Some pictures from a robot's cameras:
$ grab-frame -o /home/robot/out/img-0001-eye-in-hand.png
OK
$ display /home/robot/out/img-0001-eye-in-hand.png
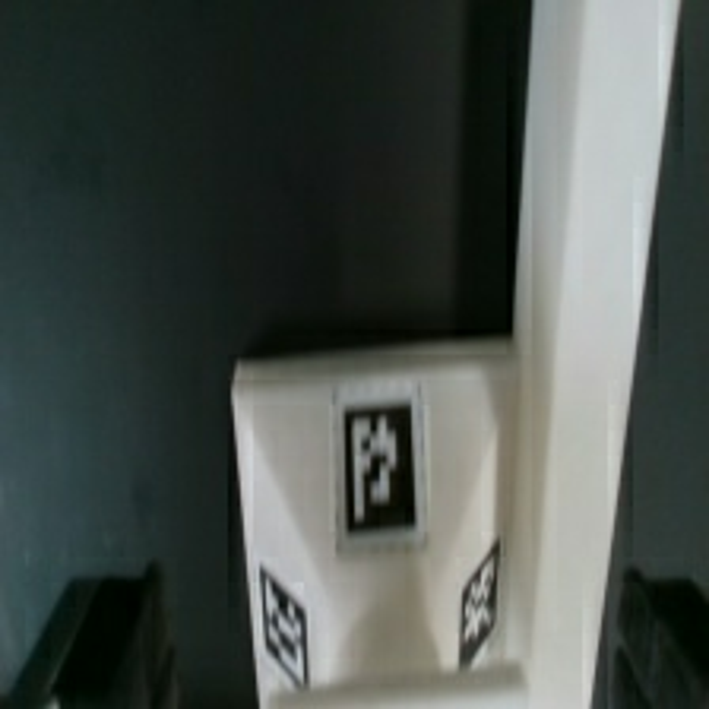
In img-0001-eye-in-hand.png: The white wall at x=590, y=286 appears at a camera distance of 12 cm.
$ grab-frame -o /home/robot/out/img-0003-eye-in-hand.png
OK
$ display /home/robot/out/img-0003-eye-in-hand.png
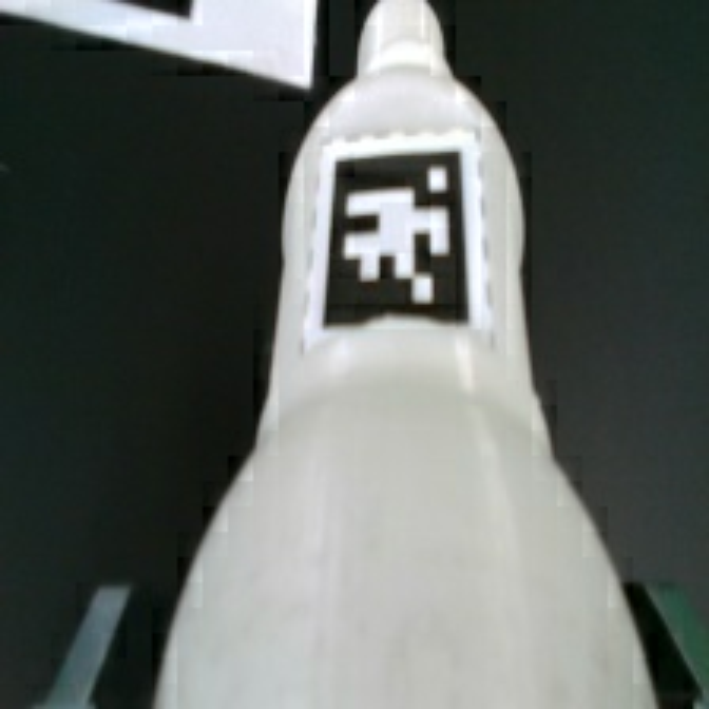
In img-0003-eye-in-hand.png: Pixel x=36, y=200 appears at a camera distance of 17 cm.
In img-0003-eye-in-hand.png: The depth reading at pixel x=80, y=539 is 14 cm.
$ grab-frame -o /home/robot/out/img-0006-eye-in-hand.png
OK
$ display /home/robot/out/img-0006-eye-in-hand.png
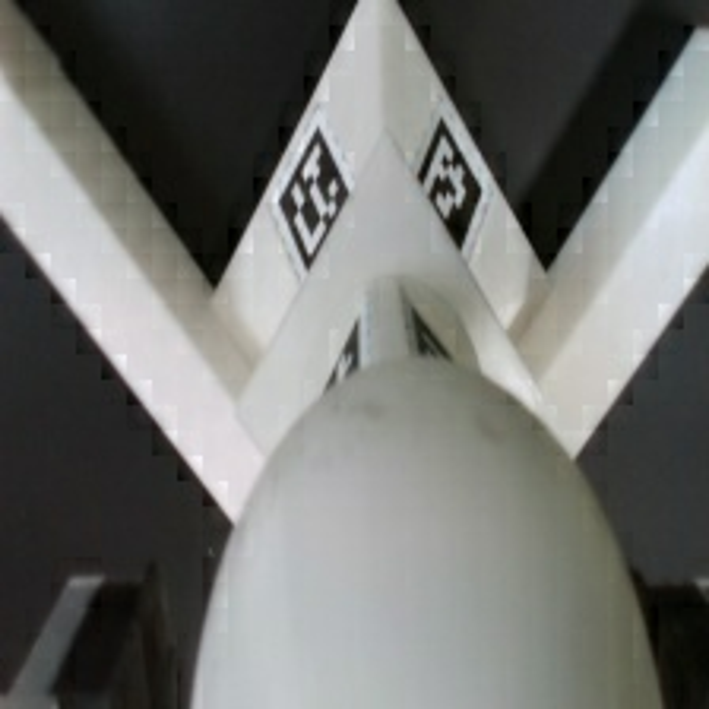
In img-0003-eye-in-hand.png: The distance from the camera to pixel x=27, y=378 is 15 cm.
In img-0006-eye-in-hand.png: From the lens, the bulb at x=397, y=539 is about 5 cm away.
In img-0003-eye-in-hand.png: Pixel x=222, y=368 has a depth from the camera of 16 cm.
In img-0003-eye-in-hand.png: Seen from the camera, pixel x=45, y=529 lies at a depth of 14 cm.
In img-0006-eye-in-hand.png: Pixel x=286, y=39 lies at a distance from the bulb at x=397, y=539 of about 14 cm.
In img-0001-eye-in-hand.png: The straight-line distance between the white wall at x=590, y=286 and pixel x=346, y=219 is 6 cm.
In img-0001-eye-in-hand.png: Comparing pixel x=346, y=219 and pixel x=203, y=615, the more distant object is pixel x=203, y=615.
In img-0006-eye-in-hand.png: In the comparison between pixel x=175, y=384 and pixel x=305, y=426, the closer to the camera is pixel x=305, y=426.
